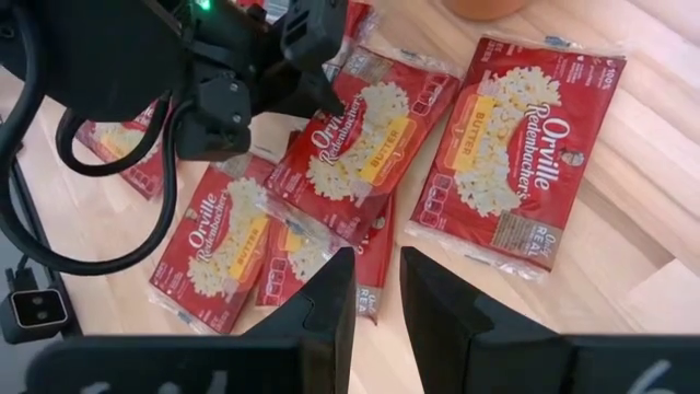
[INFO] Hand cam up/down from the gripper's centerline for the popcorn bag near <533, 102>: up
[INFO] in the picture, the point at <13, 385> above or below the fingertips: below
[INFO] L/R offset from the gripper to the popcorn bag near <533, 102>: right 5 inches
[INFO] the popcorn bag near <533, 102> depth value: 10 inches
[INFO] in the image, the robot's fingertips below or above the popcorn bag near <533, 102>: below
